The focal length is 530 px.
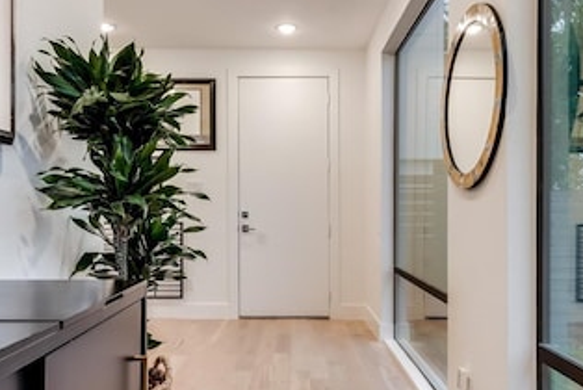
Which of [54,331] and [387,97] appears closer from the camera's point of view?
[54,331]

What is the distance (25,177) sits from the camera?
1723 millimetres

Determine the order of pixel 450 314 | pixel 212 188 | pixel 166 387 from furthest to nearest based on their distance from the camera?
1. pixel 212 188
2. pixel 450 314
3. pixel 166 387

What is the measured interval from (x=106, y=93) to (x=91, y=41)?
778 mm

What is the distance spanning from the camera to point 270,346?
3972 mm

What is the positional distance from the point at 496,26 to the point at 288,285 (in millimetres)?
3528

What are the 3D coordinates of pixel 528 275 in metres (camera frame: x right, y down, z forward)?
(0.76, 0.26, 1.70)

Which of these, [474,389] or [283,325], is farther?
[283,325]

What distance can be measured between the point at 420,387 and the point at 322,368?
2.31 ft

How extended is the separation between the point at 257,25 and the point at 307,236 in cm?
192

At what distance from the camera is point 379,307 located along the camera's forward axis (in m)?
4.27

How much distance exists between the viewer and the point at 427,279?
3.29 metres

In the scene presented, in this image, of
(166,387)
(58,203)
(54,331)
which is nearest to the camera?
(54,331)

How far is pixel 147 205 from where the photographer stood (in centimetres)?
178

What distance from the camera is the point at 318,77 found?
5.03 meters

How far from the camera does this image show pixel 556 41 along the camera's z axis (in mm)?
1688

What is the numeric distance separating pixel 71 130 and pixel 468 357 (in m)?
1.69

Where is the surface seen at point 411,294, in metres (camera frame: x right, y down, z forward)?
(0.86, 0.71, 3.79)

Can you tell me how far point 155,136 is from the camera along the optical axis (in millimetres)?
1795

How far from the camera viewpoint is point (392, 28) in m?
3.74

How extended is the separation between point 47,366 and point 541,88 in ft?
5.27

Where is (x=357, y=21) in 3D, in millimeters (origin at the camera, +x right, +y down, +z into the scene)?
(517, -1353, 4225)

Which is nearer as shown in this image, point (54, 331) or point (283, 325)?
point (54, 331)
